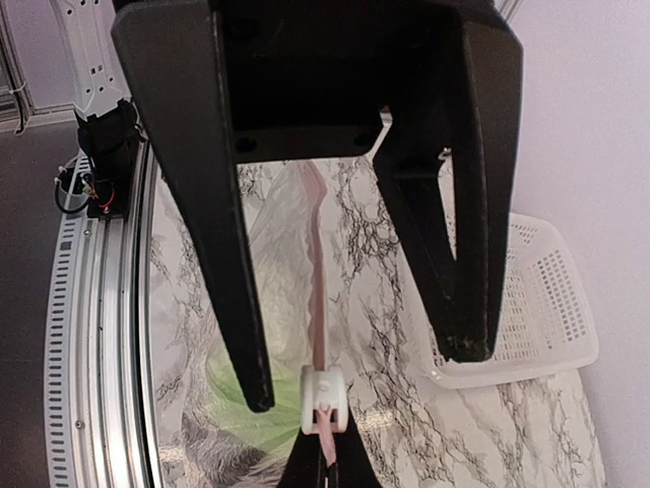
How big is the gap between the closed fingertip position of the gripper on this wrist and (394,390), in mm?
383

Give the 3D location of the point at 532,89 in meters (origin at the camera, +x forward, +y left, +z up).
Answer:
(0.599, -0.460, 0.322)

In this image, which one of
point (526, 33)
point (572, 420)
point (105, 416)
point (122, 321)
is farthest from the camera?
point (526, 33)

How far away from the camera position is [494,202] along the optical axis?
0.216 feet

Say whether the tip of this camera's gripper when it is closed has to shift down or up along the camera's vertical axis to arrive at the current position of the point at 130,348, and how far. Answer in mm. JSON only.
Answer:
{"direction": "down", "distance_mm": 82}

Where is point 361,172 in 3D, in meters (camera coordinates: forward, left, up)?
(0.641, -0.083, 0.128)

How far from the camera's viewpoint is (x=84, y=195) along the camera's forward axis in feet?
1.57

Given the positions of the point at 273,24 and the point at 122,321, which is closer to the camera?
the point at 273,24

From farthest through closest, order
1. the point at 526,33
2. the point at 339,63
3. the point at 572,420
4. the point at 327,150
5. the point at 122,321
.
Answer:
1. the point at 526,33
2. the point at 572,420
3. the point at 122,321
4. the point at 327,150
5. the point at 339,63

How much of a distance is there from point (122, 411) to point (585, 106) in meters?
0.87

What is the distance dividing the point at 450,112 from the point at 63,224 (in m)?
0.56

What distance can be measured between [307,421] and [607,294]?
65.4cm

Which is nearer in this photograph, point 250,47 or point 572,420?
point 250,47

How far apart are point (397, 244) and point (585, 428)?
0.51 m

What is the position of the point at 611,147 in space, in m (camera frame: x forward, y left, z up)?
(0.447, -0.519, 0.164)

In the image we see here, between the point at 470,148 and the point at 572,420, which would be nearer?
the point at 470,148

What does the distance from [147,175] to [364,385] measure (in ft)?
1.52

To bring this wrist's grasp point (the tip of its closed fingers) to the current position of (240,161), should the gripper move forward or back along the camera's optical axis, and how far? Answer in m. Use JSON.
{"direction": "forward", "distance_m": 0.019}

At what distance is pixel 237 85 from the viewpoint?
0.289 feet

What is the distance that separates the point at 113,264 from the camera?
17.10 inches

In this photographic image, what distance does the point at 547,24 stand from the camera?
0.52m

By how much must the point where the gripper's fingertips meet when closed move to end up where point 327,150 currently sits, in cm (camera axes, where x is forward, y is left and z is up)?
(2.2, -0.3, 8.2)

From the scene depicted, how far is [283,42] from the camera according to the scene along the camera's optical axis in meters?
0.07

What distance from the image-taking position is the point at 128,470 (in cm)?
30.2

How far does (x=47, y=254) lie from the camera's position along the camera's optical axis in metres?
0.41

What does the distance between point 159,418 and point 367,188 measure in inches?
19.31

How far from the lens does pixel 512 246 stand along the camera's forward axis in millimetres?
565
